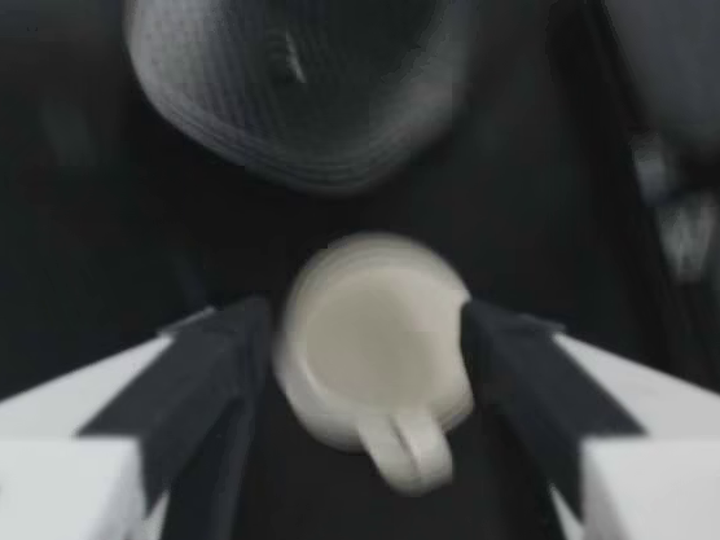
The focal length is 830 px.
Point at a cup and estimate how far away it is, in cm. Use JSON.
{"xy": [369, 342], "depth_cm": 41.7}
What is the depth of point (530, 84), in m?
0.50
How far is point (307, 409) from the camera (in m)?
0.40
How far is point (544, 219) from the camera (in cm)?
47.1
